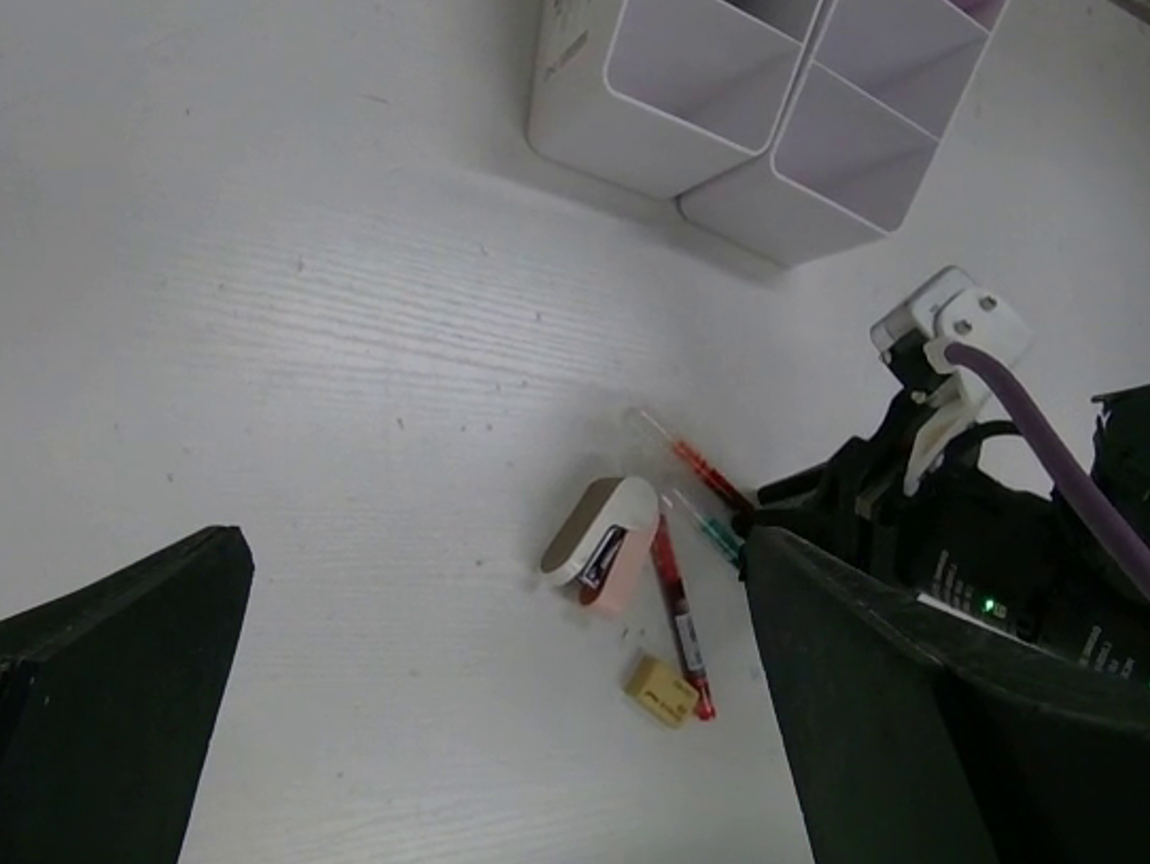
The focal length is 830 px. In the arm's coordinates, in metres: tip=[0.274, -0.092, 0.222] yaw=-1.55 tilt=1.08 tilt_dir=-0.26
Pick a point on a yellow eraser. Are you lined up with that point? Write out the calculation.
Yellow eraser: at (656, 686)
Where the gripper would land if lowered straight down: (271, 552)
Offset right in the picture ~ 0.186 m
Offset up in the picture ~ -0.067 m
Picture right, in the arm's axes = (cos(yaw), sin(yaw)) = (cos(-1.55), sin(-1.55)) = (0.021, -1.000)
Picture up, in the arm's axes = (-sin(yaw), cos(yaw)) = (1.000, 0.021)
Move = offset right * picture right + offset up * picture up = 0.186 * (0.021, -1.000) + (-0.067) * (1.000, 0.021) = (-0.063, -0.187) m
Target = tip + move = (0.274, -0.092) + (-0.063, -0.187) = (0.211, -0.279) m
Distance to move = sqrt((-0.063)**2 + (-0.187)**2) = 0.197 m
Lined up (within 0.02 m)? 0.197 >= 0.02, so no
